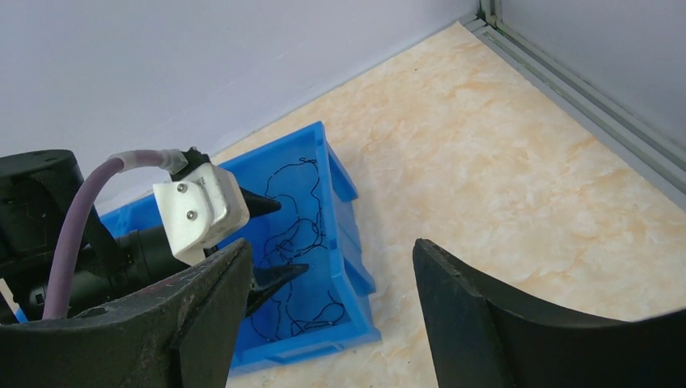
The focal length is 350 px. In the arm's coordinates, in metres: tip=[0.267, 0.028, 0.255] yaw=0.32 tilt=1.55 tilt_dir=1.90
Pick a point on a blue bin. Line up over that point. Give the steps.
Blue bin: pixel (313, 321)
Going straight down, the gripper lands at: (443, 368)
Offset right in the picture ~ -0.135 m
Offset up in the picture ~ 0.062 m
Picture right, in the arm's axes = (cos(yaw), sin(yaw)) = (cos(0.32), sin(0.32)) = (0.949, 0.315)
Picture up, in the arm's axes = (-sin(yaw), cos(yaw)) = (-0.315, 0.949)
Move = offset right * picture right + offset up * picture up = -0.135 * (0.949, 0.315) + 0.062 * (-0.315, 0.949) = (-0.148, 0.016) m
Goal = tip + move = (0.267, 0.028) + (-0.148, 0.016) = (0.119, 0.044) m
Length of the move = sqrt((-0.148)**2 + 0.016**2) = 0.149 m
Lined up before moving (within 0.02 m)? 0.149 >= 0.02, so no
